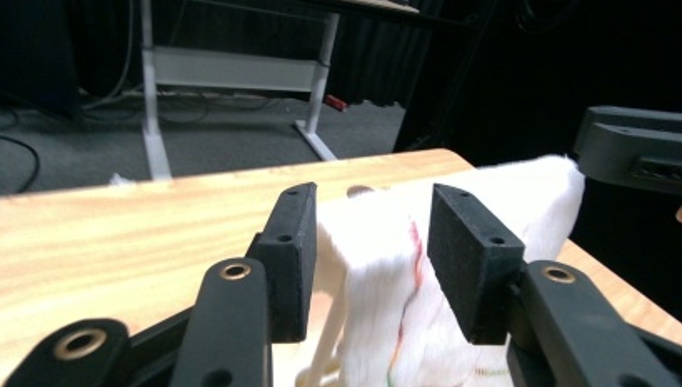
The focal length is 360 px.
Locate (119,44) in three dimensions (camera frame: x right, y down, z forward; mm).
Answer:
(-974, -655, 1572)

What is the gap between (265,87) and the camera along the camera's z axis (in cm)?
165.5

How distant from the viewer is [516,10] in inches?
50.35

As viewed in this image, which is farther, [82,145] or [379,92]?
[379,92]

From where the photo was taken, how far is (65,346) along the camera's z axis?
0.191 feet

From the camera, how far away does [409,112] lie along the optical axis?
4.865 feet

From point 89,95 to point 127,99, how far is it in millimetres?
154

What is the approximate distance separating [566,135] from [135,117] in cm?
174.4

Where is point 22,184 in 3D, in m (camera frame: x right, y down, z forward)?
(-1.040, -0.030, 1.165)

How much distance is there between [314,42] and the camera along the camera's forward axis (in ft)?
6.502

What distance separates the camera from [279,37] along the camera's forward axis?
74.15 inches

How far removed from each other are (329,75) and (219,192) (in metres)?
1.918

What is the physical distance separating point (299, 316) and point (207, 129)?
1770mm

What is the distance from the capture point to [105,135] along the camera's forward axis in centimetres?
148.2

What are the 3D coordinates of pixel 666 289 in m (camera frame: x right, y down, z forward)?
(0.869, 0.257, 0.966)

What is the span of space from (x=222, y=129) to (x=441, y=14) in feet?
3.562

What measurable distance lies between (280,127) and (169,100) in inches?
22.78

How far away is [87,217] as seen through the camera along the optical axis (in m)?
0.331

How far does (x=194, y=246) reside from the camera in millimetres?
335

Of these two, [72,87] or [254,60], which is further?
[254,60]

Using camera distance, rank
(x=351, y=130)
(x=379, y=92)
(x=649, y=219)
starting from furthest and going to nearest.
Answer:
1. (x=379, y=92)
2. (x=351, y=130)
3. (x=649, y=219)

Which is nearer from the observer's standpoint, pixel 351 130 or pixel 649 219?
pixel 649 219

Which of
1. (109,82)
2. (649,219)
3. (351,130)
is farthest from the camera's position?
(351,130)
